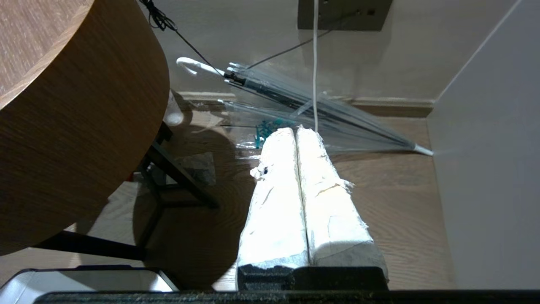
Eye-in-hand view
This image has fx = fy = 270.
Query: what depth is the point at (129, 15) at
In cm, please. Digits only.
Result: 28.6
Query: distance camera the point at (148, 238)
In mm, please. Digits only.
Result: 719
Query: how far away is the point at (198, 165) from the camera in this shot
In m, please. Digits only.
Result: 0.816
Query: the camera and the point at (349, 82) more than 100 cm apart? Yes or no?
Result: no
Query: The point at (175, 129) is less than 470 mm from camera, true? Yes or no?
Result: no
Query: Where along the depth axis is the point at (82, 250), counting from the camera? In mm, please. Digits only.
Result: 478
